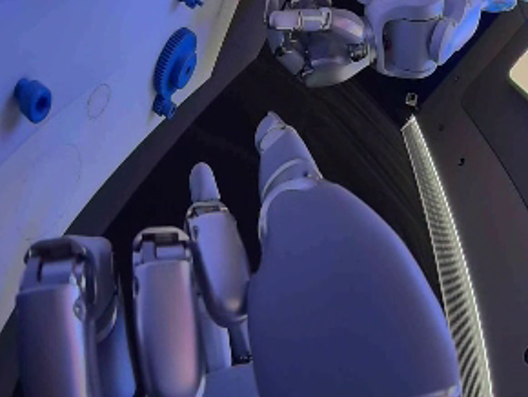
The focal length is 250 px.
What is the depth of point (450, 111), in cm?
193.7
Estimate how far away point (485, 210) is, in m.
1.391
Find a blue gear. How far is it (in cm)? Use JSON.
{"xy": [177, 59], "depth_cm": 20.6}
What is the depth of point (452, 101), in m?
1.941
